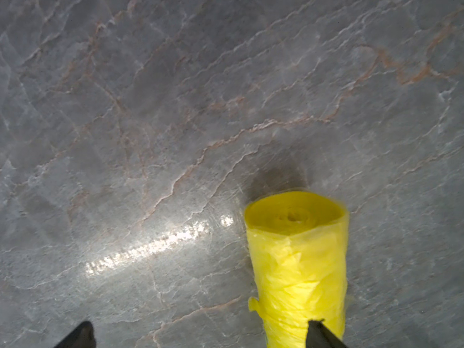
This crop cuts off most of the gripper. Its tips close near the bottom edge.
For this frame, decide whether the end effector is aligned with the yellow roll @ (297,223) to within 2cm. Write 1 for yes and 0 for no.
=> 0
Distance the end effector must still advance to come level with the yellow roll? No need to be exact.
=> 4cm
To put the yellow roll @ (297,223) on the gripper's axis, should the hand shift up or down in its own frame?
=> up
